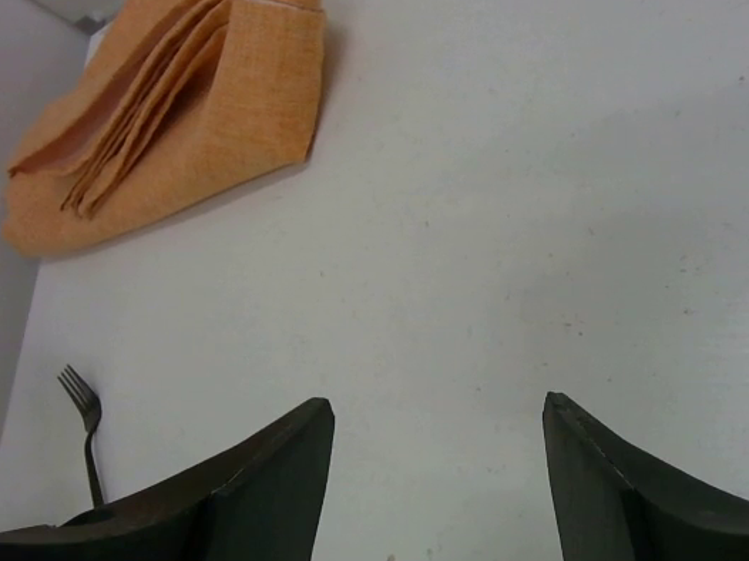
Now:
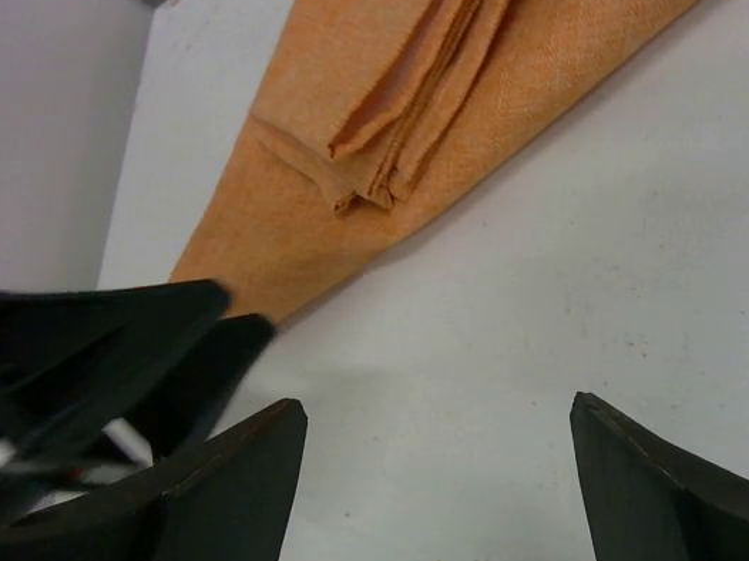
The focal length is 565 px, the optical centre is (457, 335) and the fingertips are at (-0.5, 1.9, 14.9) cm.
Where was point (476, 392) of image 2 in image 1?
[423, 384]
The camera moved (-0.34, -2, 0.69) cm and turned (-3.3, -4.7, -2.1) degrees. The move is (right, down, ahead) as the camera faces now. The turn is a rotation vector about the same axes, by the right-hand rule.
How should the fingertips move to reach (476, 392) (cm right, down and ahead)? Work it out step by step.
In image 1: (423, 384)
Lens distortion: small
With the camera's turn undone = (423, 384) rotated by (3.3, 4.7, 2.1) degrees = (468, 351)
Parallax in y = 351 − 392 = -41 px
Pixels from centre = 351 − 335 = 16 px
Depth = (focal length × move down − pixels from centre × move ahead) ÷ parallax = (565 × (-2) − 16 × 0.69) ÷ (-41) = (-1130 − 11.04) ÷ (-41) = -1141.04 ÷ (-41) = 27.8 cm
Right of the camera = (x − centre x) × depth ÷ focal length = (476 − 457) × 27.8 ÷ 565 = 0.9 cm
Down from the camera = (y − centre y) × depth ÷ focal length = (392 − 335) × 27.8 ÷ 565 = 2.8 cm
Offset = (right, down, depth) − fingertips = (0.9, 2.8, 27.8) − (-0.5, 1.9, 14.9) = (1.4, 0.9, 12.9) cm
Between the fingers? no
